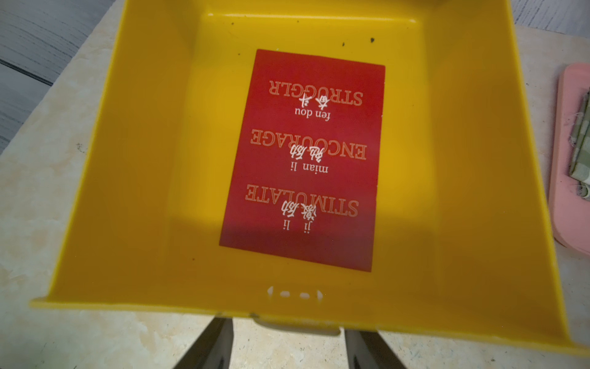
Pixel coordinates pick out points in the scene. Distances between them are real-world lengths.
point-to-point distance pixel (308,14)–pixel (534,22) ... 52.7 centimetres
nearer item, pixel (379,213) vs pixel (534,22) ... pixel (379,213)
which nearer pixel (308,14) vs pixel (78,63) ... pixel (308,14)
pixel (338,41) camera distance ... 13.8 centimetres
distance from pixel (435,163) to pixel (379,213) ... 4.4 centimetres
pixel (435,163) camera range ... 12.3 centimetres
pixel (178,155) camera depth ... 12.9 centimetres
